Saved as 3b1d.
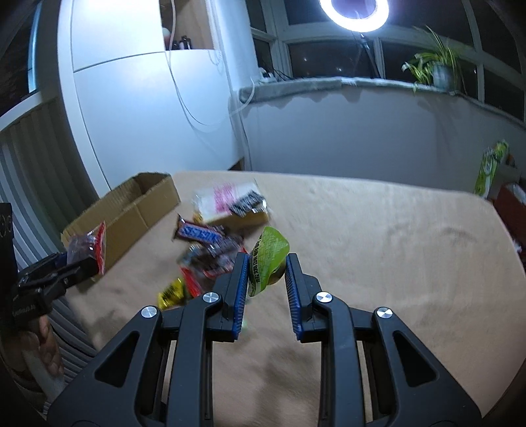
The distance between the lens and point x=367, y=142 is 0.667 metres.
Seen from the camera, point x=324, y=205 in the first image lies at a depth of 0.321 metres.
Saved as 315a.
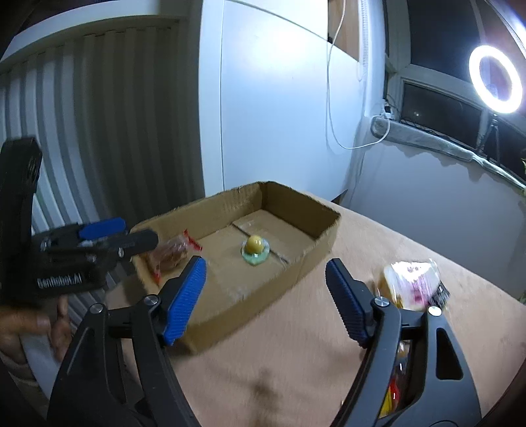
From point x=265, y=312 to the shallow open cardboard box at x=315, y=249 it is 0.094 metres.
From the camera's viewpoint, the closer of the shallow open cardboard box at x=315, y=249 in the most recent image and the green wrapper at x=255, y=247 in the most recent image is the shallow open cardboard box.
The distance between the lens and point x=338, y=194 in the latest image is 0.772 metres.
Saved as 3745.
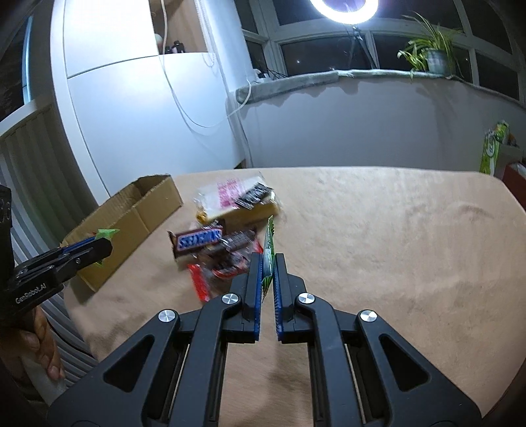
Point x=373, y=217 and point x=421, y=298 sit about 0.127 metres from each other.
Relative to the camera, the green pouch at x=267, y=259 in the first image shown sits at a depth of 0.102 metres.
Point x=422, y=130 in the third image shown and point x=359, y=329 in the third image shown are 0.803 metres apart.
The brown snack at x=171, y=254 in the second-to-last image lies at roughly 0.236 metres from the camera.
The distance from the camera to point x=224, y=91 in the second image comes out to 0.258 metres.
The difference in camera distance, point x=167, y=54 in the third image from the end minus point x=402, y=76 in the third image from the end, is -0.474 metres.
